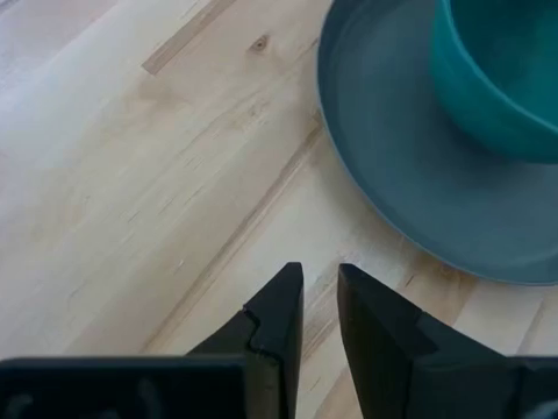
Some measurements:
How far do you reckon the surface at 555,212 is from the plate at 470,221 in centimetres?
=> About 6.8 cm
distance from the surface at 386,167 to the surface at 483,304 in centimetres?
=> About 11.0 cm
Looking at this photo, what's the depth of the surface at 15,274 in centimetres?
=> About 21.0 cm
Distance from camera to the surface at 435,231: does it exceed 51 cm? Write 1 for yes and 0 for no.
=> 0
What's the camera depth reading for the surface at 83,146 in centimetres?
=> About 23.2 cm
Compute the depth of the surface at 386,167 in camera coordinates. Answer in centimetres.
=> About 25.3 cm
